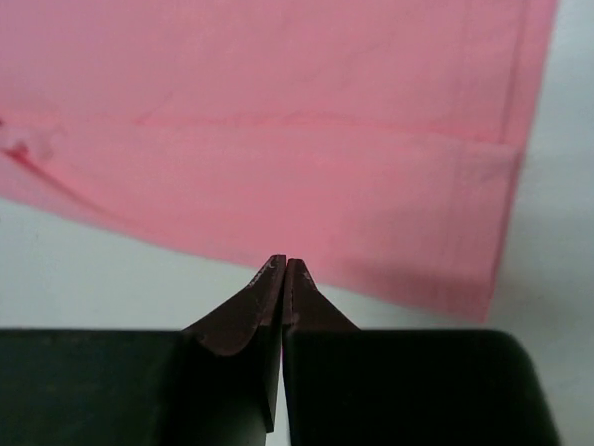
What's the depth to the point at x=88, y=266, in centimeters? 33.3 cm
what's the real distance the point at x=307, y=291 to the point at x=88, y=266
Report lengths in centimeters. 29.1 cm
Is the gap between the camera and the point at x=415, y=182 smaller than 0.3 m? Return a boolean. True
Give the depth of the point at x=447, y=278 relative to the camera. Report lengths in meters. 0.207 m
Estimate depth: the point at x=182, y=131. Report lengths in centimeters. 26.0 cm
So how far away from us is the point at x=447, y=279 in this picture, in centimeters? 20.7 cm
